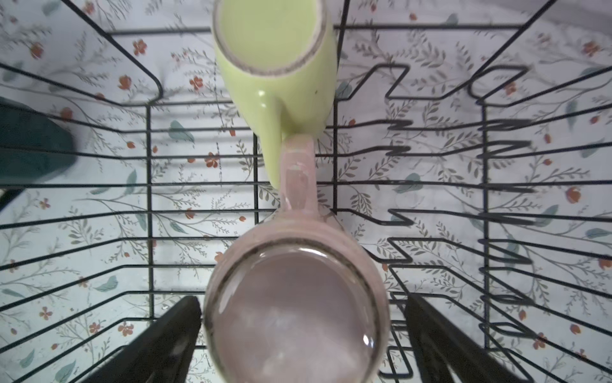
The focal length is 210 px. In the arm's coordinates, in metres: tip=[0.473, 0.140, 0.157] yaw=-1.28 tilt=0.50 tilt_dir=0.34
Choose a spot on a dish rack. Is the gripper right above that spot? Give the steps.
Dish rack: at (500, 322)
Going straight down, the gripper lands at: (301, 308)
Gap right in the picture ≈ 0.211 m
Gap up in the picture ≈ -0.083 m
Picture right, in the arm's axes = (cos(yaw), sin(yaw)) = (cos(-1.28), sin(-1.28)) = (0.287, -0.958)
Picture up, in the arm's axes = (-sin(yaw), cos(yaw)) = (0.958, 0.287)
Move = gap right · picture right + gap up · picture up = 0.211 · (0.287, -0.958) + (-0.083) · (0.958, 0.287) = (-0.019, -0.226) m
Target = tip + move = (0.473, 0.140) + (-0.019, -0.226) = (0.454, -0.086) m
Length of the move = √((-0.019)² + (-0.226)²) = 0.227 m
Lined up (within 0.02 m)? 0.227 ≥ 0.02, so no
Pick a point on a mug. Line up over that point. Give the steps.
Mug: at (275, 41)
Going straight down, the gripper lands at: (301, 308)
Gap right in the picture ≈ -0.014 m
Gap up in the picture ≈ 0.117 m
Picture right, in the arm's axes = (cos(yaw), sin(yaw)) = (cos(-1.28), sin(-1.28)) = (0.287, -0.958)
Picture up, in the arm's axes = (-sin(yaw), cos(yaw)) = (0.958, 0.287)
Move = gap right · picture right + gap up · picture up = -0.014 · (0.287, -0.958) + 0.117 · (0.958, 0.287) = (0.108, 0.047) m
Target = tip + move = (0.473, 0.140) + (0.108, 0.047) = (0.581, 0.187) m
Length of the move = √(0.108² + 0.047²) = 0.118 m
Lined up to begin with (within 0.02 m)? 0.118 ≥ 0.02, so no
